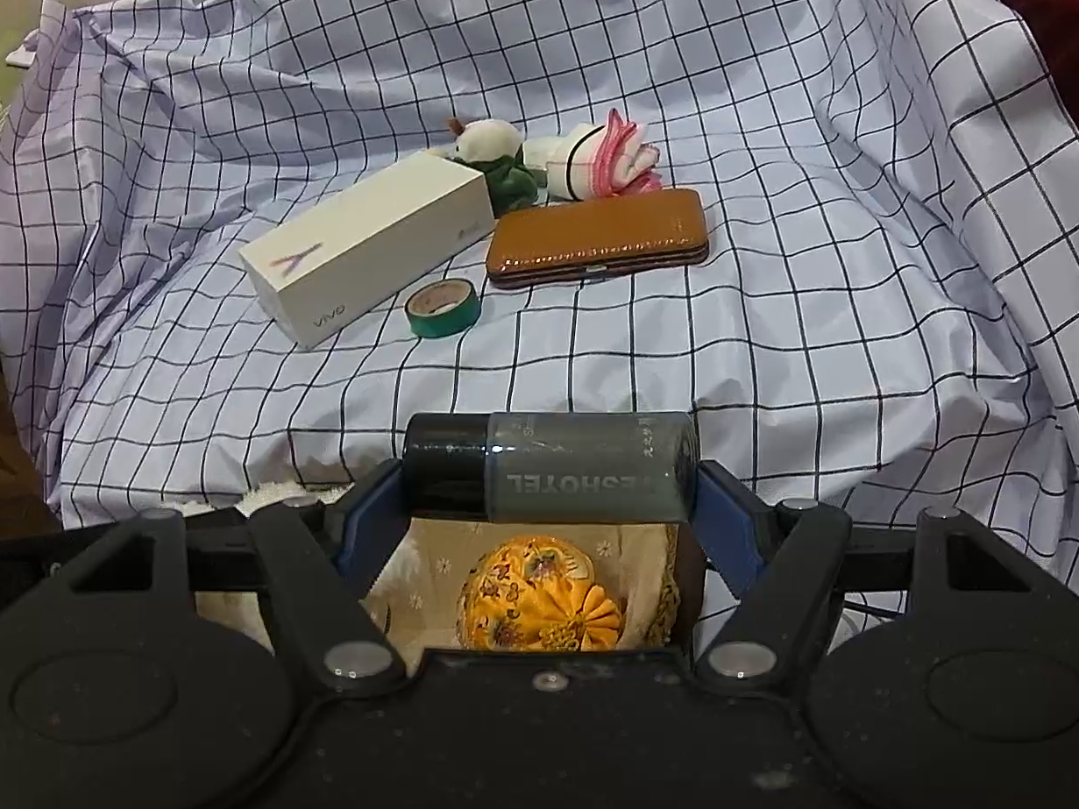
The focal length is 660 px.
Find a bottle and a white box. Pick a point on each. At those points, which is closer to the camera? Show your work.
Bottle: at (505, 464), depth ≈ 13.1 cm
White box: at (384, 231), depth ≈ 44.7 cm
Comparison: 13.1 < 44.7
Answer: bottle
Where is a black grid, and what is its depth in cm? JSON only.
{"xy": [895, 330], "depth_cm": 33.7}
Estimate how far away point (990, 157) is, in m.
0.282
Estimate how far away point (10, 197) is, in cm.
43.8
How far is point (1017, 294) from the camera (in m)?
0.274
